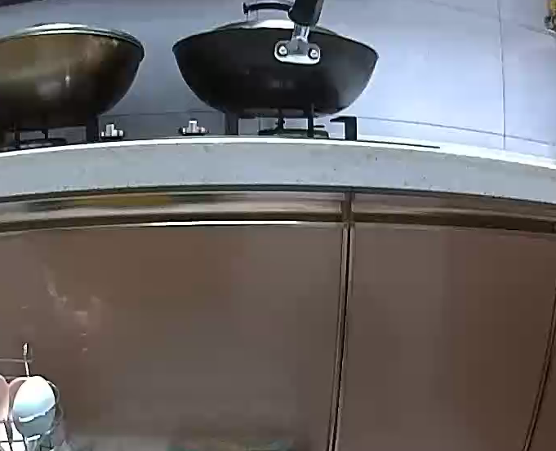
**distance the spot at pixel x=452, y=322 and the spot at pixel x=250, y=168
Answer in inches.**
11.3

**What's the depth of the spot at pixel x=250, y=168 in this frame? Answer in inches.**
19.0

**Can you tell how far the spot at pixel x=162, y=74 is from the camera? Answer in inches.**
39.8

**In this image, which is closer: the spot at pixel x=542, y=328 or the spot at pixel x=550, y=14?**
spot at pixel x=542, y=328

